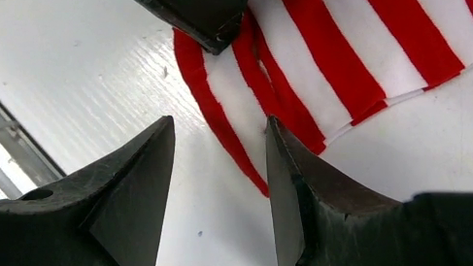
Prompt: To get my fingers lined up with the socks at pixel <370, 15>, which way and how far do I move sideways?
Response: right by 0.062 m

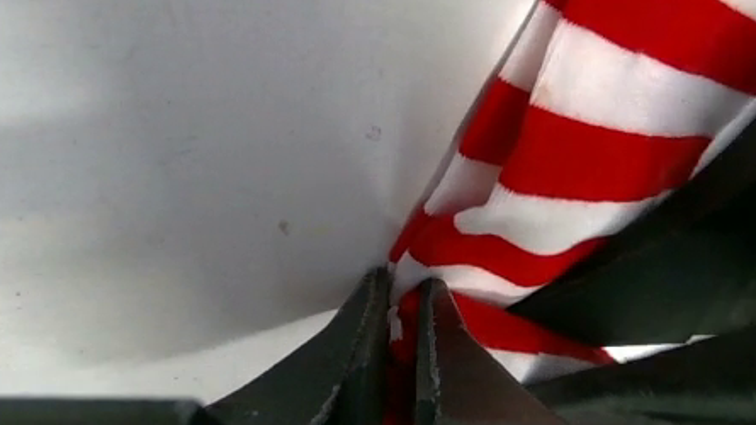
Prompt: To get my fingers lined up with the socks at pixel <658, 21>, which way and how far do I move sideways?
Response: right by 0.047 m

